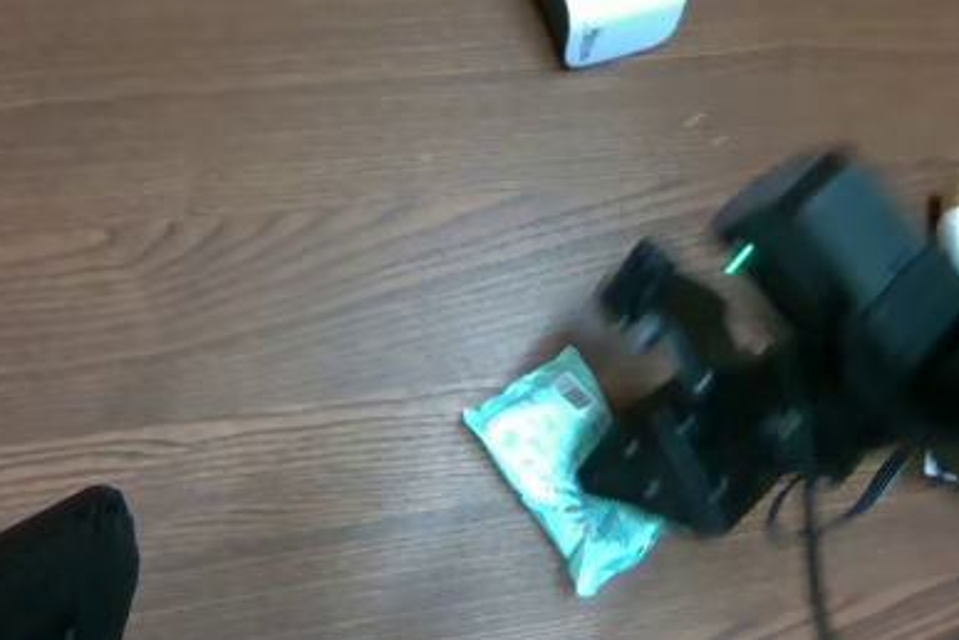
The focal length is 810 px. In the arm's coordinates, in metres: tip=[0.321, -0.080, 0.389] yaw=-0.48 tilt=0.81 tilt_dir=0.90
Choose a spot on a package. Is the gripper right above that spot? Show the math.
Package: pixel (543, 420)
Spot straight below the gripper: (404, 526)
Error right in the picture ≈ 0.078 m
Error up in the picture ≈ 0.061 m
Picture right, in the arm's axes = (cos(yaw), sin(yaw)) = (cos(-0.48), sin(-0.48)) = (0.887, -0.462)
Picture up, in the arm's axes = (-sin(yaw), cos(yaw)) = (0.462, 0.887)
Move = error right × picture right + error up × picture up = 0.078 × (0.887, -0.462) + 0.061 × (0.462, 0.887) = (0.097, 0.018) m
Goal = tip + move = (0.321, -0.080) + (0.097, 0.018) = (0.418, -0.062) m
Distance to move = √(0.097² + 0.018²) = 0.099 m
Lined up (within 0.02 m)? 0.099 ≥ 0.02, so no
